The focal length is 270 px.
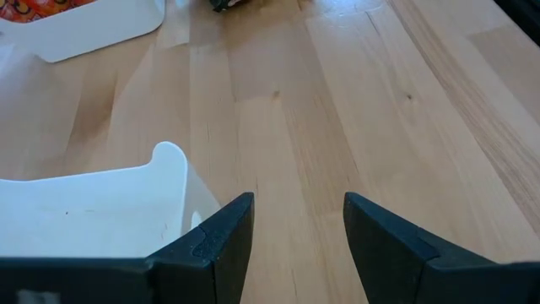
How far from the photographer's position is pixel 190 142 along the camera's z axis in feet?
0.862

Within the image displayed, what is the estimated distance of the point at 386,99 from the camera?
0.803 feet

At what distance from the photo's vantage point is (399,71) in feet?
0.842

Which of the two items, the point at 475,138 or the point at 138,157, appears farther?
the point at 138,157

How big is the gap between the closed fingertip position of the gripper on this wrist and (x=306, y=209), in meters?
0.106

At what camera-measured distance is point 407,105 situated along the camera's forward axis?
23.7 cm

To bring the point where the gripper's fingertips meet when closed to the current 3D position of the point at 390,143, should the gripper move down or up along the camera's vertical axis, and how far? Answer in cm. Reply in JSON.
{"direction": "up", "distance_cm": 2.9}

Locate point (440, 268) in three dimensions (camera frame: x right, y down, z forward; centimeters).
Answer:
(3.3, 2.3, 5.4)

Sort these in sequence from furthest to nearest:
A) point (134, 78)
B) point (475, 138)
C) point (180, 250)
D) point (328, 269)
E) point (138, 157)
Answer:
point (134, 78) > point (138, 157) > point (475, 138) > point (328, 269) > point (180, 250)

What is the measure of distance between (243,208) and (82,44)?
380 mm

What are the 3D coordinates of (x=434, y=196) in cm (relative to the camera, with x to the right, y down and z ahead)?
(11.8, 3.0, 19.8)

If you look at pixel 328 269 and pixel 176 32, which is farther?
pixel 176 32

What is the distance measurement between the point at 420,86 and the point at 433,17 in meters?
0.096

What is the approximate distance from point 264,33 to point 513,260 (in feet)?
0.992

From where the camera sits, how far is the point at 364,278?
86 mm

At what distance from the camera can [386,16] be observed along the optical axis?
0.295 meters

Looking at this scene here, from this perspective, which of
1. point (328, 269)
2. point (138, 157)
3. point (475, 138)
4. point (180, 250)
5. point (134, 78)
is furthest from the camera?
point (134, 78)

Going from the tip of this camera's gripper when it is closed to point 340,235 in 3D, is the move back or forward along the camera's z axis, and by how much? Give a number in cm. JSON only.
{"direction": "forward", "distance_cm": 8.8}

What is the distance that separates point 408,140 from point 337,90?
7.9 centimetres

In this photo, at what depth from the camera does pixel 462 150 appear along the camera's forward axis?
0.688 ft

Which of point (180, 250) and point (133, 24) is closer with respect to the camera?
point (180, 250)

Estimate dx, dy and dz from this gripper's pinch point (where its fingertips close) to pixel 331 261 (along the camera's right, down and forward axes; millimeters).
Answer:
(31, 55, 81)

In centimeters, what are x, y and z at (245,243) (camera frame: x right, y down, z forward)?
(-0.9, 2.9, 8.8)

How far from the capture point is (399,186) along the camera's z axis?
20.6cm

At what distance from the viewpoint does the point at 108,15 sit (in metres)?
0.308

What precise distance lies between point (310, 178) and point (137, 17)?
279 millimetres

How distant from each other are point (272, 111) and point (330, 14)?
0.480ft
